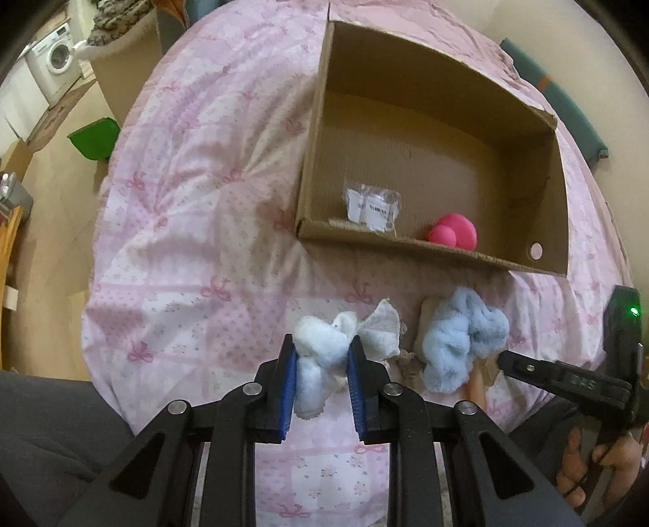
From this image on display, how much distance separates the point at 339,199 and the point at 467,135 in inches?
8.27

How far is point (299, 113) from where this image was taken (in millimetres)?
260

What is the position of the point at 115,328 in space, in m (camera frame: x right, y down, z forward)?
(-0.183, 0.047, 0.162)

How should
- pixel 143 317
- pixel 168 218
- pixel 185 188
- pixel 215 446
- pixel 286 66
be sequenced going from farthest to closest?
pixel 286 66 > pixel 185 188 > pixel 168 218 > pixel 143 317 > pixel 215 446

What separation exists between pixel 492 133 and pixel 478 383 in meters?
0.301

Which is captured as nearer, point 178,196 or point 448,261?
point 178,196

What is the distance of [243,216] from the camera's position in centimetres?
20.4

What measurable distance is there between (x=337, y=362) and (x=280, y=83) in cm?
35.7

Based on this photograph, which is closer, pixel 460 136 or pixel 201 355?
pixel 201 355

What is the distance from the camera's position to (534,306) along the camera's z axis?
0.785ft

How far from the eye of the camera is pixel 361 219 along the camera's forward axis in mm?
225

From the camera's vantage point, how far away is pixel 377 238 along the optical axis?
6.22 inches

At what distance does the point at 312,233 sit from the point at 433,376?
0.143 meters

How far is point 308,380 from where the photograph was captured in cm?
9.8

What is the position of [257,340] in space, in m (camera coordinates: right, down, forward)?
(-0.051, 0.051, 0.190)

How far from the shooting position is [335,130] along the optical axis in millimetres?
232

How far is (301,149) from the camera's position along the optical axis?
24.3 cm
